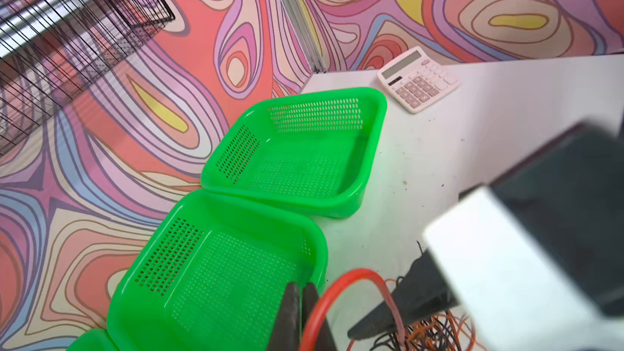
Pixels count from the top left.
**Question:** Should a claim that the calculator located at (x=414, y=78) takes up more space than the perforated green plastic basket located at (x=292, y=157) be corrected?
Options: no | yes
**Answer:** yes

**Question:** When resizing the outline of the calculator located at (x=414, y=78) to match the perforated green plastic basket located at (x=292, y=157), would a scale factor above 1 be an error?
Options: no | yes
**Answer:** no

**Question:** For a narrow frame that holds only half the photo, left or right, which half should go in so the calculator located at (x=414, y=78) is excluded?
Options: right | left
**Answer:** left

